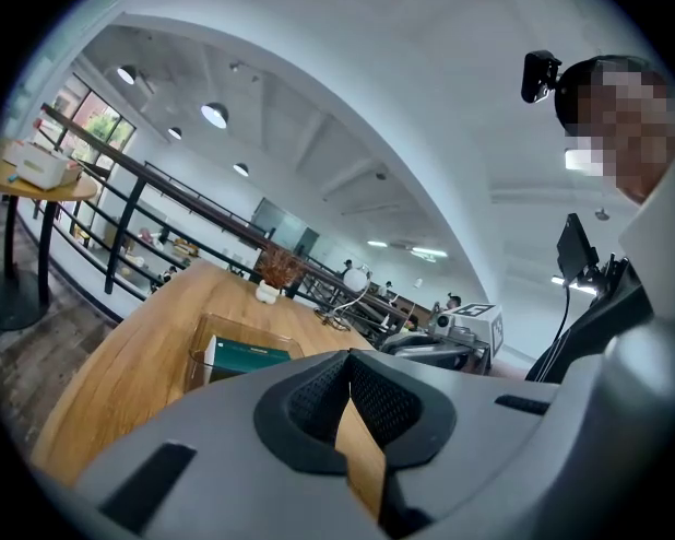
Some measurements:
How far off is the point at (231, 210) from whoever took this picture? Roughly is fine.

The camera is 18 ft from the point at (231, 210).

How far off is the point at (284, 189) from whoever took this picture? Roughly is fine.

20 ft from the camera.

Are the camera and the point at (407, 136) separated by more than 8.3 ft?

No

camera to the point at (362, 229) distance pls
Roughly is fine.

Roughly 23 ft.

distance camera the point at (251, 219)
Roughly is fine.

Maybe 20 ft.

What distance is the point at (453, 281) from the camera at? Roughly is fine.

Close to 16 ft.

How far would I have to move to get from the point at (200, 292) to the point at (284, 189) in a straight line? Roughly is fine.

About 22 ft apart.

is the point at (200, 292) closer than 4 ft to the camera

Yes

